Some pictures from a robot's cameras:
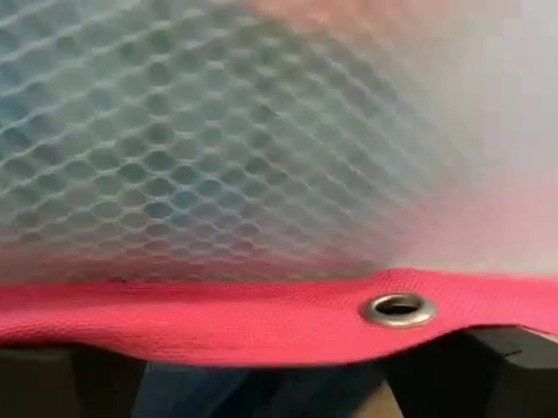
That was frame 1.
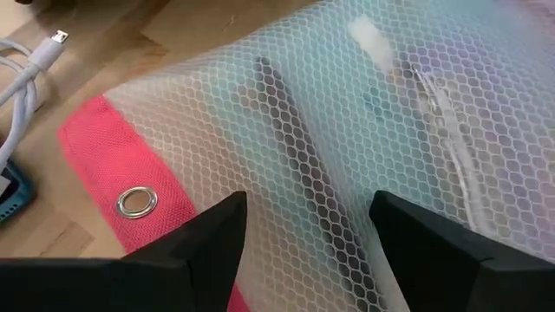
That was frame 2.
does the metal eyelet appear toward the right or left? Left.
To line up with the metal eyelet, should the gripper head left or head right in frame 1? Right.
